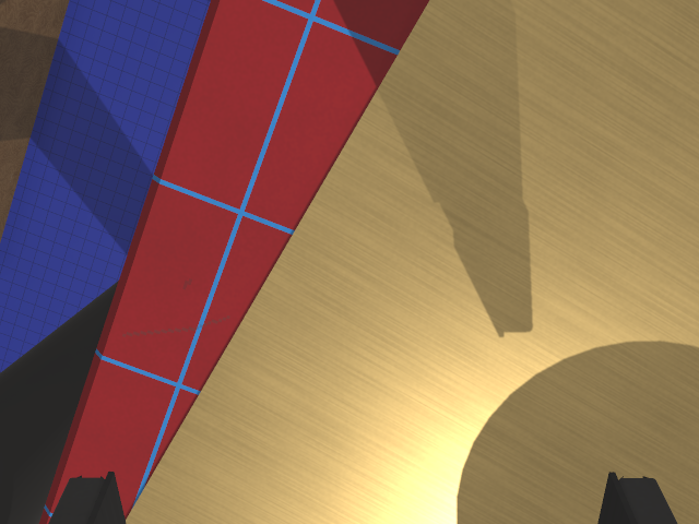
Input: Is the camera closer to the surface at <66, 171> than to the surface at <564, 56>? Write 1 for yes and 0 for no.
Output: 0
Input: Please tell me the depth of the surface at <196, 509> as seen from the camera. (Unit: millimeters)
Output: 151 mm
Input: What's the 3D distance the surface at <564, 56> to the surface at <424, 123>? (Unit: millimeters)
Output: 28 mm
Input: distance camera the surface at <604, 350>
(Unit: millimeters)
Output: 143 mm
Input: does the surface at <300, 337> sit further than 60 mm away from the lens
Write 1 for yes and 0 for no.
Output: 1
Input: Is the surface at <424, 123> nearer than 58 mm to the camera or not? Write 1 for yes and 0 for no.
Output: 0
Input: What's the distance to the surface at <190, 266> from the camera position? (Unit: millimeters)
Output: 139 mm
